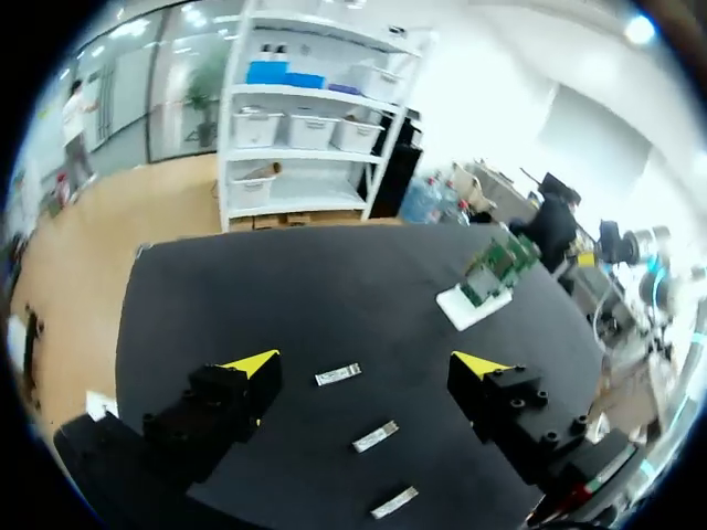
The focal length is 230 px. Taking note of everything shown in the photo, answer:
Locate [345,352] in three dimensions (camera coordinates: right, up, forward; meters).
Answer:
(-0.025, -0.108, 0.291)

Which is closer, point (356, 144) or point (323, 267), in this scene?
point (323, 267)

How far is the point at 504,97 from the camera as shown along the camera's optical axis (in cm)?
191.7

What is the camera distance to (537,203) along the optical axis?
2.061 meters

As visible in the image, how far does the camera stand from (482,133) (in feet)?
7.454

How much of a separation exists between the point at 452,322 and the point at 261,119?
4.534ft

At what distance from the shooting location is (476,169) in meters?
2.714

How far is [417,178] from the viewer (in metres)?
2.067

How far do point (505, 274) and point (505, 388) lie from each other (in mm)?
316

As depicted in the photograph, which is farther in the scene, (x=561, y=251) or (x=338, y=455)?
(x=561, y=251)

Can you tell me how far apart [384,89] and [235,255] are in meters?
1.497

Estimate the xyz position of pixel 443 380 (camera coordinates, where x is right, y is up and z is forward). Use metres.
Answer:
(0.115, -0.160, 0.297)

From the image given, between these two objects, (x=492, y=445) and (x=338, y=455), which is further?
(x=492, y=445)

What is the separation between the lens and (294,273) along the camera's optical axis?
363mm

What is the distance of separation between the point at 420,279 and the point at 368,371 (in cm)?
22.3

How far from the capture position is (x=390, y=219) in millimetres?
2140

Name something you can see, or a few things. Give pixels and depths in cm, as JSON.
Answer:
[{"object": "others", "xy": [375, 436], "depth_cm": 21.2}]

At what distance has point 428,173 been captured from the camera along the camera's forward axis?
249.3 centimetres
